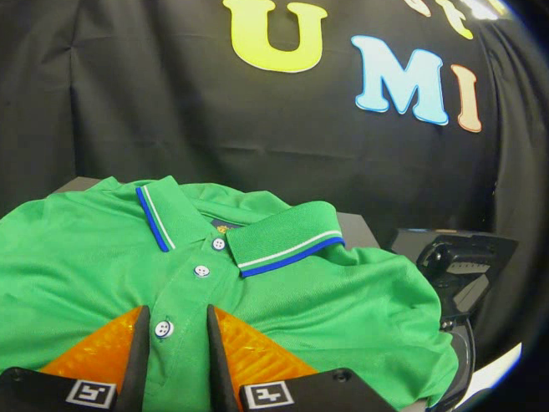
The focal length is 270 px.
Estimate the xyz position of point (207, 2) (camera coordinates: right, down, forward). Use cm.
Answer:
(-12.6, -70.3, 58.6)

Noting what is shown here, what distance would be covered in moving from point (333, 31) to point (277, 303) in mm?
901

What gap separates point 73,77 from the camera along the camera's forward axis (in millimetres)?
505

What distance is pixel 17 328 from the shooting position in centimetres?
7.9

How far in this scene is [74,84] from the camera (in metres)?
0.518

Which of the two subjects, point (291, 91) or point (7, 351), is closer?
point (7, 351)

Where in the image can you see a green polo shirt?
(111, 287)

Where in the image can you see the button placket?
(178, 303)

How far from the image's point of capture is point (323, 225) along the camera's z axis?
198 mm

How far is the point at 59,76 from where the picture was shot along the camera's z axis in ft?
1.520

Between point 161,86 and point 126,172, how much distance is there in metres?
0.316

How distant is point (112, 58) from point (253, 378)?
82.4cm

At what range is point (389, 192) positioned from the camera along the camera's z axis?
2.870 ft

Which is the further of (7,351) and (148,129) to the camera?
(148,129)

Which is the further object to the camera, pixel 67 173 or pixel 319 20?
pixel 319 20

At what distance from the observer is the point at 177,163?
771 millimetres

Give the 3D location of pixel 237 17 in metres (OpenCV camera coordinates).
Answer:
(-0.048, -0.641, 0.634)

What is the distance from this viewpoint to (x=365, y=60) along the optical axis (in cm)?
72.5

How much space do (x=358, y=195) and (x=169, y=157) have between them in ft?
1.998
